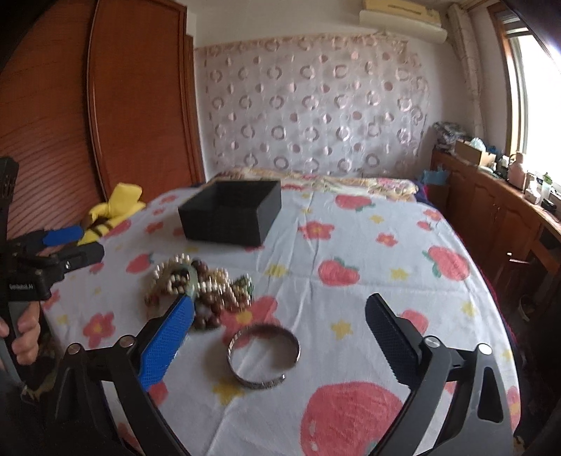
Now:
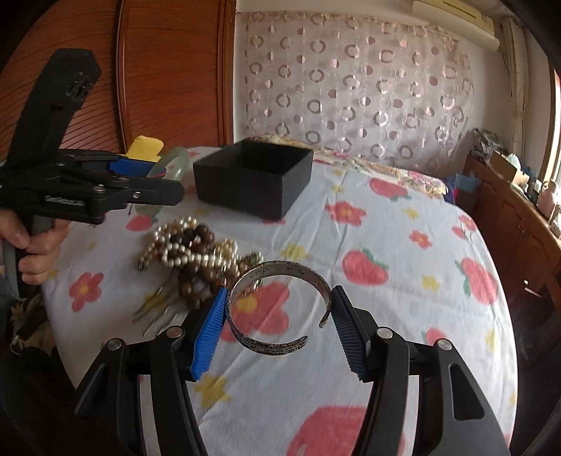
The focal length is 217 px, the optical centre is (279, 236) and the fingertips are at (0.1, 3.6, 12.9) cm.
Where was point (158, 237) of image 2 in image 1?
[158, 275]
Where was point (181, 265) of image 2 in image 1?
[185, 293]
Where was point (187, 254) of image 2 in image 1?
[188, 284]
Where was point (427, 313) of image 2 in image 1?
[399, 299]
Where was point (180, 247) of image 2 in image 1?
[181, 278]
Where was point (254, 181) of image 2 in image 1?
[232, 218]
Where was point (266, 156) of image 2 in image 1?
[239, 193]
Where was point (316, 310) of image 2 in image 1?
[301, 312]
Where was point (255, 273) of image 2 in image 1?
[246, 292]
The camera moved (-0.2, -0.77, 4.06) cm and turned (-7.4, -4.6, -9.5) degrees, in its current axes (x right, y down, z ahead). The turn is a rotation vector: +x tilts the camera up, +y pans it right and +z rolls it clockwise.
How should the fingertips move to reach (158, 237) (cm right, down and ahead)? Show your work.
Match in image 1: (158, 275)
Lens distortion: too large to triangulate
Depth: about 20.8 cm
Right of the camera: about -13.1 cm
Down from the camera: about 0.1 cm
Offset = (right, down, depth) - fingertips = (-13.1, 0.1, 20.8) - (0.1, 3.6, 12.9) = (-13.2, -3.5, 7.9) cm
Would the fingertips close on that exact spot? no
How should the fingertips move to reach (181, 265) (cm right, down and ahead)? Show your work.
Match in image 1: (185, 293)
Lens distortion: too large to triangulate
Depth: about 15.9 cm
Right of the camera: about -7.8 cm
Down from the camera: about 2.3 cm
Offset = (right, down, depth) - fingertips = (-7.8, 2.3, 15.9) - (0.1, 3.6, 12.9) = (-7.9, -1.3, 3.0) cm
Would the fingertips close on that exact spot? no
